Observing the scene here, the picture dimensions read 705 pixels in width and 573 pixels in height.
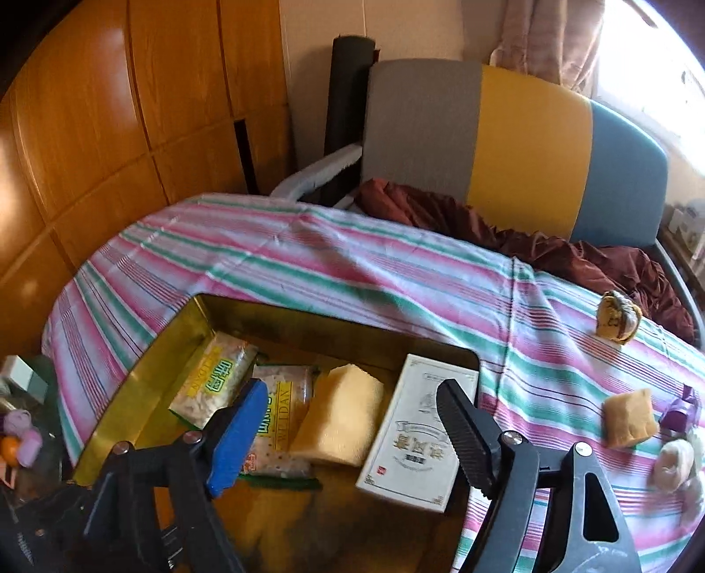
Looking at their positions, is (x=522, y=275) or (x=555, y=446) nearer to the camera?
(x=555, y=446)

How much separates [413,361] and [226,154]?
1.058m

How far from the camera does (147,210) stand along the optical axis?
2.083ft

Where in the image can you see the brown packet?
(627,419)

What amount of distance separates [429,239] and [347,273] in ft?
0.456

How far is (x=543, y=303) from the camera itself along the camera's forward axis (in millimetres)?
264

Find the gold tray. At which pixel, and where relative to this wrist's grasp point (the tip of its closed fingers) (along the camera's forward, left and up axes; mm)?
(132, 388), offset (51, 201, -37)

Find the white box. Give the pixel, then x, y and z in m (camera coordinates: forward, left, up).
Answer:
(418, 432), at (0.141, -0.039, -0.072)

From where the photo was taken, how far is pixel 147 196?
2.024 ft

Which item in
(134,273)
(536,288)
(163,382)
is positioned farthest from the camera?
(134,273)

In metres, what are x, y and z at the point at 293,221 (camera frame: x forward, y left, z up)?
(0.420, 0.094, 0.141)

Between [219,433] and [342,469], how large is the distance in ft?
0.439

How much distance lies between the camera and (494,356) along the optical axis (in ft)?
0.743

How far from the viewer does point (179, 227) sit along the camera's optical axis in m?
0.473

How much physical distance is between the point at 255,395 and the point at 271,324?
0.477 ft

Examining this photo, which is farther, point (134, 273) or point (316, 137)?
point (316, 137)

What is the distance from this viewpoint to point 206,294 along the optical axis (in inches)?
9.66

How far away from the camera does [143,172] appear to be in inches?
22.29

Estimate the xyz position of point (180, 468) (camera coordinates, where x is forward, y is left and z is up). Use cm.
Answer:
(5.4, 4.7, -4.4)

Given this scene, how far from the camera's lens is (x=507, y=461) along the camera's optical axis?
2.38 inches

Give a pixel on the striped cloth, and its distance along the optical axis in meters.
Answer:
(352, 273), 0.310 meters
